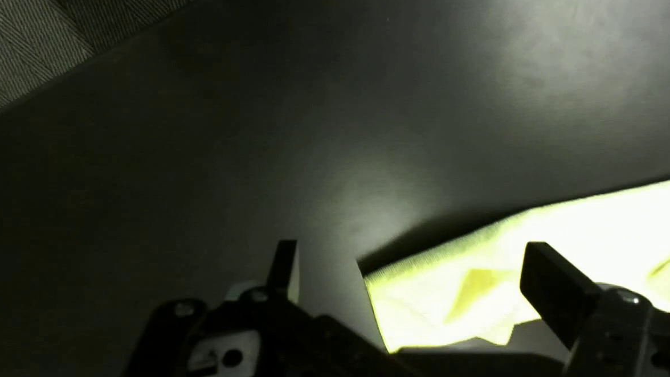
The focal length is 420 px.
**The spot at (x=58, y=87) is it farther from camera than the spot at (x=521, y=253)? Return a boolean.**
False

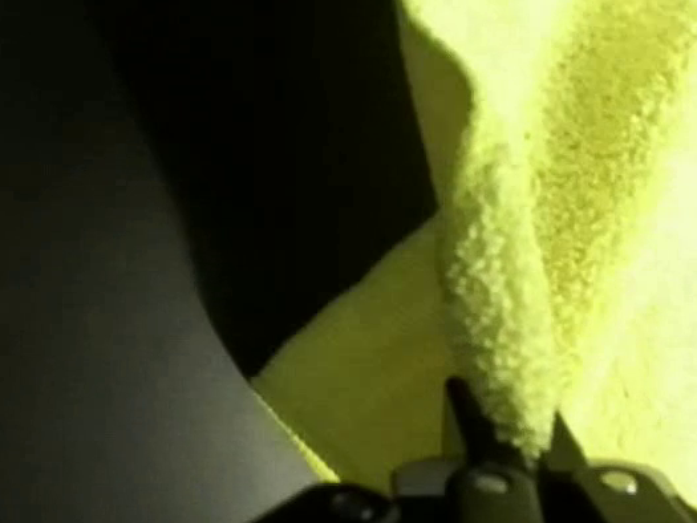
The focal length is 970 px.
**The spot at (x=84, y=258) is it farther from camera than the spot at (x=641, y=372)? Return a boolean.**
False

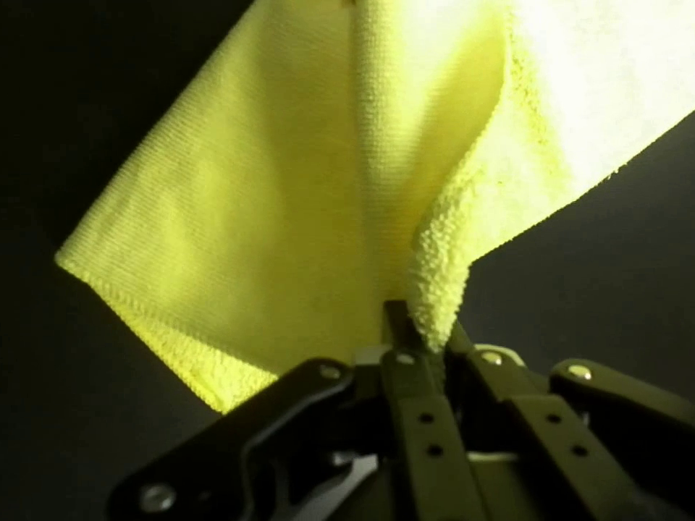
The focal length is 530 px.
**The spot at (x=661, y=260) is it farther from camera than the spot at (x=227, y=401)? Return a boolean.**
True

